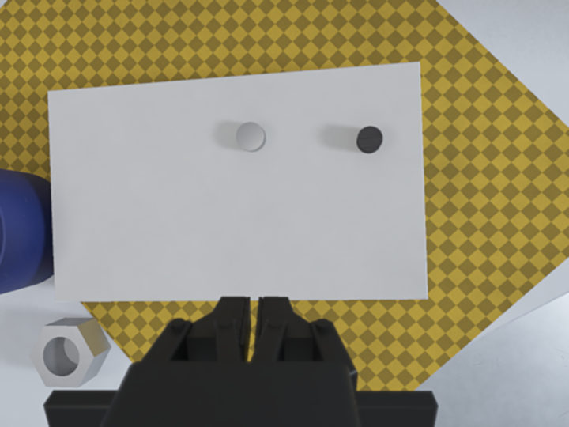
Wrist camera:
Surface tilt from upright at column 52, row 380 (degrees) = 90
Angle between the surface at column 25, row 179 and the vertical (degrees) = 2
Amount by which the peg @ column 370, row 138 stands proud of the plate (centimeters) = 1
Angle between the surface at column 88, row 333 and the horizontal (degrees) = 90
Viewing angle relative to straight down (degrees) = 8
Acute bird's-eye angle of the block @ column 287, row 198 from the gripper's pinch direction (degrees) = 2
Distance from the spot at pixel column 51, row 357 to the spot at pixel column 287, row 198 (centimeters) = 19
